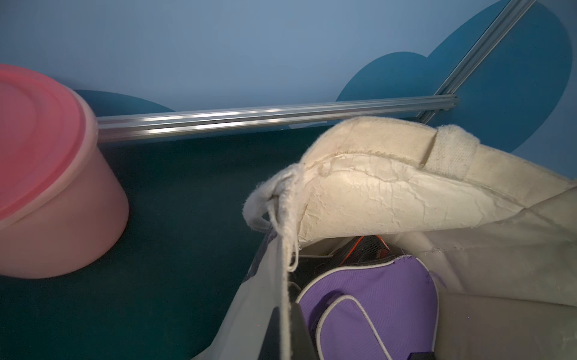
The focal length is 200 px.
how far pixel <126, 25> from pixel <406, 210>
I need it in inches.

16.7 inches

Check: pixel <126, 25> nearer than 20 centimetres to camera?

No

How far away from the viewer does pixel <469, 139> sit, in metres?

0.141 metres

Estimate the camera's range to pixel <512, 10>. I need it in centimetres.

48.8 centimetres

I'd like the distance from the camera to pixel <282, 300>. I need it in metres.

0.079 metres

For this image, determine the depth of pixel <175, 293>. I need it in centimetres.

30.4 centimetres

